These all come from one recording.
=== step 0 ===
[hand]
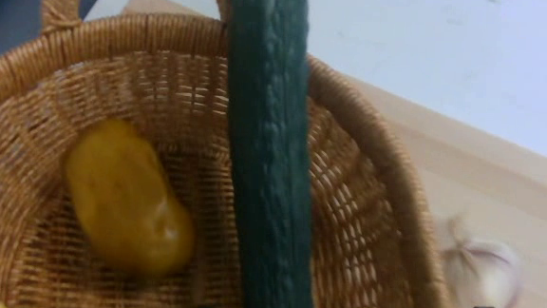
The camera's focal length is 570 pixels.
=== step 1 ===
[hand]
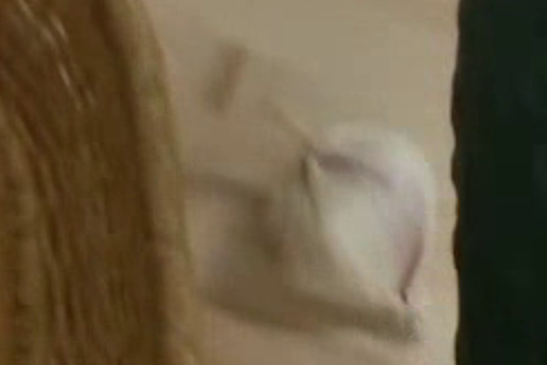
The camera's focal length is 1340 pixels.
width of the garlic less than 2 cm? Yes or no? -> no
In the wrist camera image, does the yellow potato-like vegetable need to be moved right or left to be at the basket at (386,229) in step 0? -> right
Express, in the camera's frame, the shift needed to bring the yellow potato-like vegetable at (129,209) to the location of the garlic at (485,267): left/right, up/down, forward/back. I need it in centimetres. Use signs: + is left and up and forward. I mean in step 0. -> (-18.3, -3.0, 2.2)
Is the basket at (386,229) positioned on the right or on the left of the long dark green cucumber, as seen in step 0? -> right
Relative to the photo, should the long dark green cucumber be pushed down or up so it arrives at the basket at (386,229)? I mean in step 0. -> down
